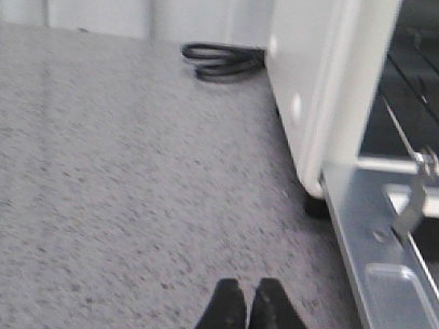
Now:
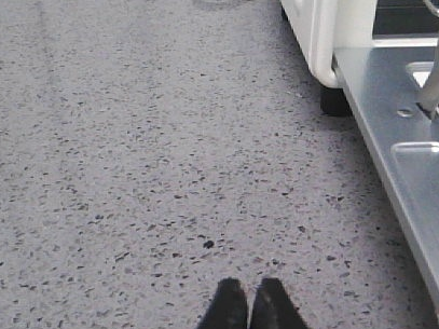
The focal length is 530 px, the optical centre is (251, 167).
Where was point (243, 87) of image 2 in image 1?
[234, 180]
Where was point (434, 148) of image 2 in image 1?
[403, 274]
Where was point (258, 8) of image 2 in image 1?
[253, 99]
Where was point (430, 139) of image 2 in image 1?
[400, 264]
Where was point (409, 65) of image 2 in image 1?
[387, 189]
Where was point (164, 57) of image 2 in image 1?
[163, 141]
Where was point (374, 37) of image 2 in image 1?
[359, 158]
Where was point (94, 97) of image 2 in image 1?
[94, 175]
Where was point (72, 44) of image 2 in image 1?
[78, 118]
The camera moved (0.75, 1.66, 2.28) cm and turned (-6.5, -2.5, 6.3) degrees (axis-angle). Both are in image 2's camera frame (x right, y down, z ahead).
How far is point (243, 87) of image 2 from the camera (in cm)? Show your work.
Same point in image 1: (234, 180)
Lens distortion: small
Without the rotation = (234, 180) rotated by (6.5, 2.5, -6.3) degrees = (255, 120)
Disparity in y = 120 − 87 = 33 px
Pixels from centre = 120 − 167 = -47 px
Depth = (focal length × move down − pixels from centre × move ahead) ÷ disparity = (530 × 1.66 − (-47) × 2.28) ÷ 33 = (879.8 − (-107.16)) ÷ 33 = 986.96 ÷ 33 = 29.9 cm
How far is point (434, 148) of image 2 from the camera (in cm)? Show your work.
Same point in image 1: (403, 274)
Lens distortion: small
Without the rotation = (403, 274) rotated by (6.5, 2.5, -6.3) degrees = (434, 195)
Disparity in y = 195 − 148 = 47 px
Pixels from centre = 195 − 167 = 28 px
Depth = (focal length × move down − pixels from centre × move ahead) ÷ disparity = (530 × 1.66 − 28 × 2.28) ÷ 47 = (879.8 − 63.84) ÷ 47 = 815.96 ÷ 47 = 17.4 cm
